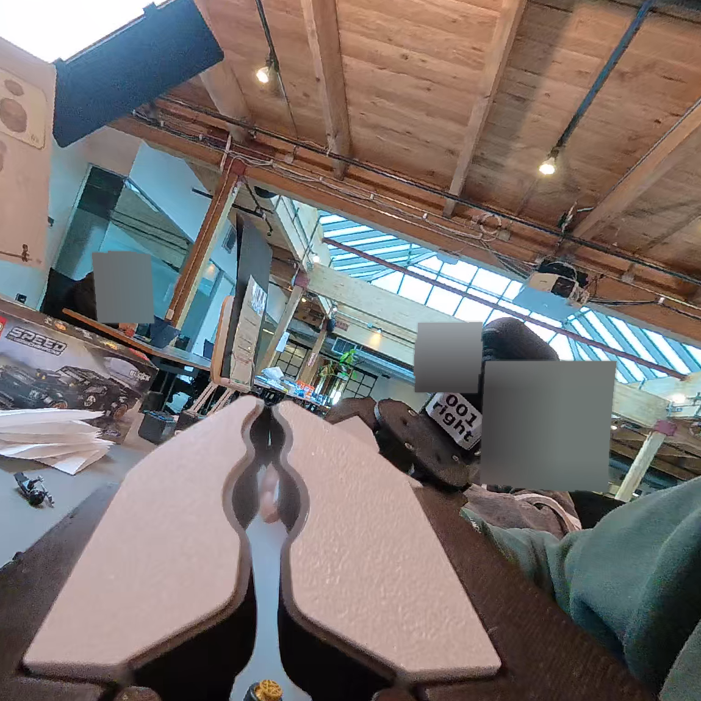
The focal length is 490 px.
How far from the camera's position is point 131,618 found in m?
0.058

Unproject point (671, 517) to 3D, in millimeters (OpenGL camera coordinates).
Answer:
(221, -124, -372)

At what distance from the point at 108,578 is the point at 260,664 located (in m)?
0.332

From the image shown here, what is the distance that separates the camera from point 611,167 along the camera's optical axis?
4529 mm

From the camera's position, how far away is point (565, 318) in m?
5.423

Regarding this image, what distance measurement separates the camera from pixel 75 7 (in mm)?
548

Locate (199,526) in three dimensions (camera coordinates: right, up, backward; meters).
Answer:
(-0.026, -0.031, -0.077)

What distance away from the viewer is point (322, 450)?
0.103 meters

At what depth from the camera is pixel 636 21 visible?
3.208 meters

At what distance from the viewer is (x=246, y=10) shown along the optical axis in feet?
14.440

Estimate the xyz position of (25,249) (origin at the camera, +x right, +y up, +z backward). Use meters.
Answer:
(-0.217, 0.065, -0.311)

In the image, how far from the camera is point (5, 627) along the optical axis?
54mm

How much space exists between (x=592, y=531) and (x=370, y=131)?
537.6 cm

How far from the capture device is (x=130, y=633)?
0.185ft
